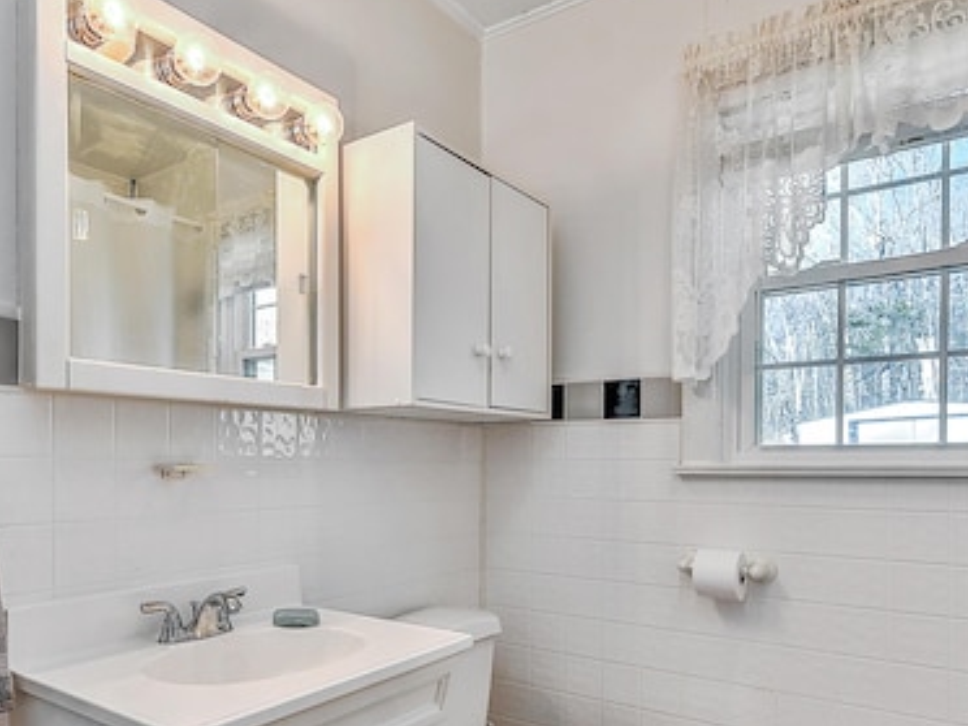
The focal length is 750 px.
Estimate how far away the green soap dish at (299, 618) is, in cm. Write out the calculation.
Endpoints: (272, 618), (320, 618)
Physical size ≈ 10.2 cm
Size in pixels = 320 − 272 = 48 px
Distance from the camera = focal length × physical size ÷ size in pixels = 750 × 10.2 ÷ 48 = 159.4 cm
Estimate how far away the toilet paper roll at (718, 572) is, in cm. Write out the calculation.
Endpoints: (689, 582), (747, 582)
Physical size ≈ 14.4 cm
Size in pixels = 747 − 689 = 58 px
Distance from the camera = focal length × physical size ÷ size in pixels = 750 × 14.4 ÷ 58 = 186.2 cm
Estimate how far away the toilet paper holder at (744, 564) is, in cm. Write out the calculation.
Endpoints: (679, 562), (777, 571)
Physical size ≈ 24.8 cm
Size in pixels = √((777 − 679)² + (571 − 562)²) = 98 px
Distance from the camera = focal length × physical size ÷ size in pixels = 750 × 24.8 ÷ 98 = 189.8 cm
